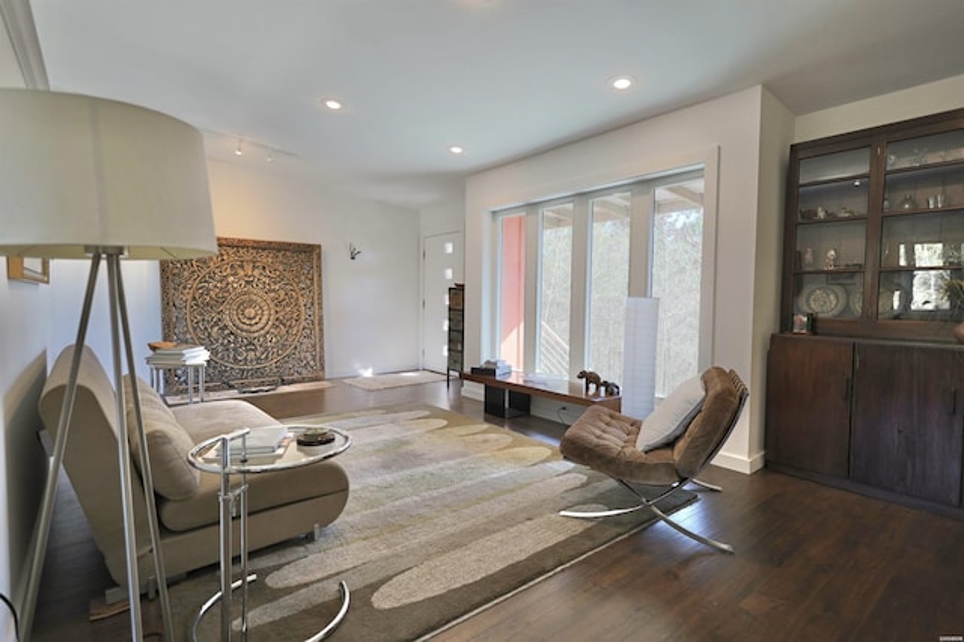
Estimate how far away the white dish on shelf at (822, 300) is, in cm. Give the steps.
Edge pixels: (797, 298), (847, 302)
Actual size: about 35.9 cm
Size in the image = sqrt((847 - 797)^2 + (302 - 298)^2) = 50 px
Focal length: about 450 px
Depth = focal length * actual size / size in the image = 450 * 35.9 / 50 = 323.1 cm
